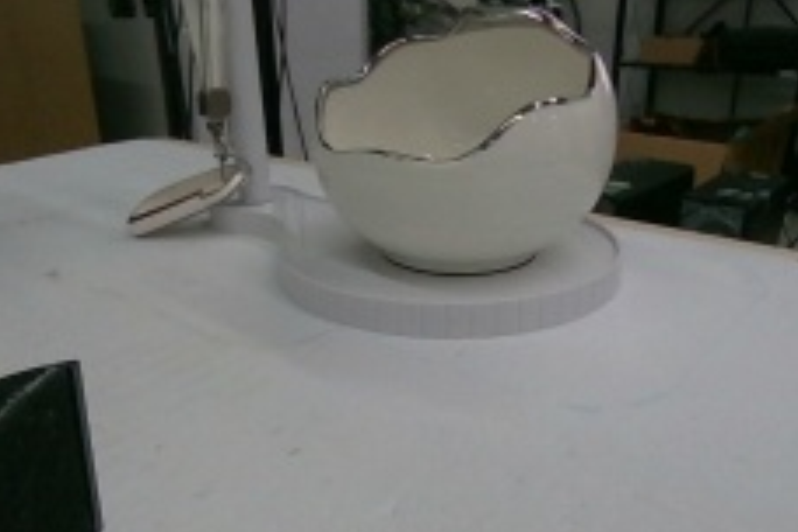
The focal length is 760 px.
1. Would you mind estimating how wide the bowl is? (in meters)
Roughly 0.121 metres.
